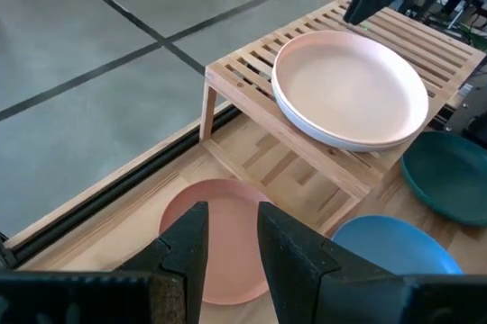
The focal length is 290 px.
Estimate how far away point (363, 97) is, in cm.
37.3
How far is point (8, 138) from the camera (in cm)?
155.3
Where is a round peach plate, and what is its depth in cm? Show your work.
Pixel: (235, 279)
Opposite edges: (214, 179), (214, 303)
Span in the image = 303 - 179 = 124 px
Physical span: about 18.1 cm
Depth = focal length * physical span / span in the image = 290 * 18.1 / 124 = 42.3 cm
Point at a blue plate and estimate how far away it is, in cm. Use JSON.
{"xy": [380, 238], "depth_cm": 44.6}
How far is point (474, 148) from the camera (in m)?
0.564
